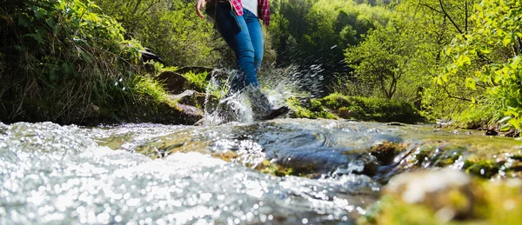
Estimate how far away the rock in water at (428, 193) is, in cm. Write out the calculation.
Opposite edges: (382, 195), (474, 196)
True span ≈ 14.9 cm
Span in the image = √((474 - 382)² + (196 - 195)²) = 92 px
Focal length ≈ 340 px
Depth = focal length × true span / span in the image = 340 × 14.9 / 92 = 55.1 cm
